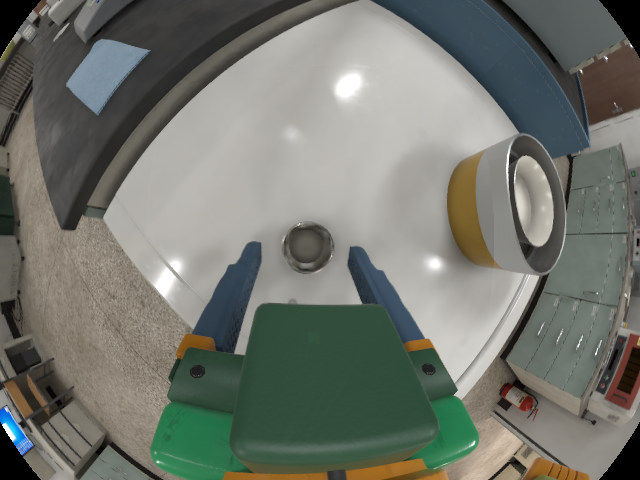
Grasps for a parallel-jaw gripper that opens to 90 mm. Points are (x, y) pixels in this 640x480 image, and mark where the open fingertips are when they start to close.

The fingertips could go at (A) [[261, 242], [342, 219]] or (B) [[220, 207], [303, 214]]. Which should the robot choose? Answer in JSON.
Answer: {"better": "A", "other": "finger_hits_object"}

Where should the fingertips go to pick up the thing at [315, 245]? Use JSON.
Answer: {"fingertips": [[285, 274], [327, 218]]}

